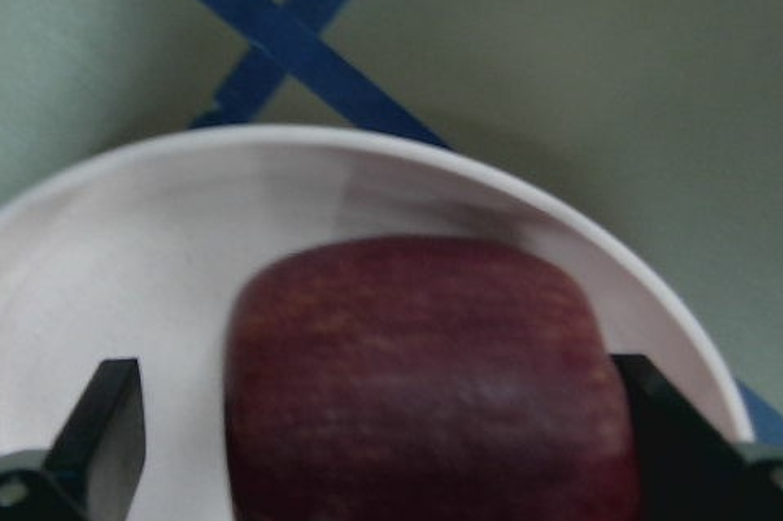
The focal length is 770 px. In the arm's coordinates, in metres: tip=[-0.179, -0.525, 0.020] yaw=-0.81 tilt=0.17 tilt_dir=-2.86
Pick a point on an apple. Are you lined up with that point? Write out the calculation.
Apple: at (429, 428)
Going straight down, the gripper lands at: (372, 319)
Gap right in the picture: about 0.010 m
Gap up in the picture: about 0.022 m, after correcting for the viewing angle (in raw pixels, the point is below the landing spot)
Picture right, in the arm's axes = (cos(yaw), sin(yaw)) = (cos(-0.81), sin(-0.81)) = (0.689, -0.724)
Picture up, in the arm's axes = (-sin(yaw), cos(yaw)) = (0.724, 0.689)
Move = gap right * picture right + gap up * picture up = 0.010 * (0.689, -0.724) + 0.022 * (0.724, 0.689) = (0.023, 0.008) m
Target = tip + move = (-0.179, -0.525) + (0.023, 0.008) = (-0.156, -0.517) m
Distance to move = sqrt(0.023^2 + 0.008^2) = 0.024 m
Lined up (within 0.02 m)? 0.024 >= 0.02, so no
